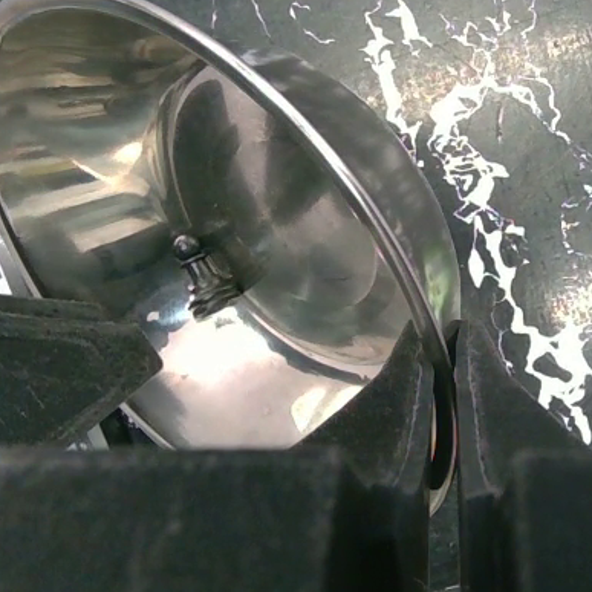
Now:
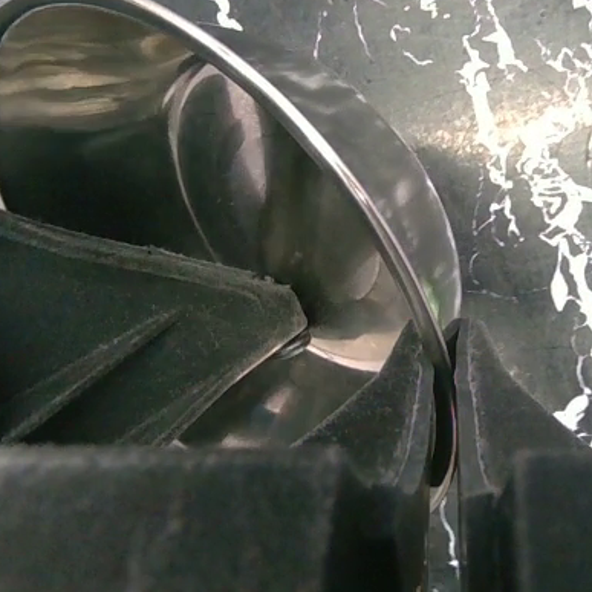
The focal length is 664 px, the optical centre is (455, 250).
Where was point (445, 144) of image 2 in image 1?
hidden
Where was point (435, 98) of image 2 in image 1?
[340, 78]
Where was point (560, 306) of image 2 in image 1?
[478, 283]
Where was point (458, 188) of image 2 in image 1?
hidden
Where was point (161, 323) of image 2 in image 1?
moved
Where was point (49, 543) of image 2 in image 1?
on the gripper
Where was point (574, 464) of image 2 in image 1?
on the gripper
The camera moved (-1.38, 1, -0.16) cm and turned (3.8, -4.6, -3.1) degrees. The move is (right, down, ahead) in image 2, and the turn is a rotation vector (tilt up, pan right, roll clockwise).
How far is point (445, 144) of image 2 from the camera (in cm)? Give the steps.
Same point in image 1: hidden, so can't triangulate
Estimated depth ≈ 28.5 cm
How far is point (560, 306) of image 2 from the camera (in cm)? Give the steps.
Same point in image 1: (478, 283)
Lens distortion: small
With the camera's turn undone = (478, 283) rotated by (-3.8, 4.6, 3.1) degrees = (529, 330)
Shift in x = 529 − 560 = -31 px
Pixels from centre = 529 − 455 = 74 px
Depth = (focal length × move right − pixels from centre × move ahead) / shift = (664 × (-1.38) − 74 × (-0.16)) / (-31) = (-916.32 − (-11.84)) / (-31) = -904.48 / (-31) = 29.2 cm
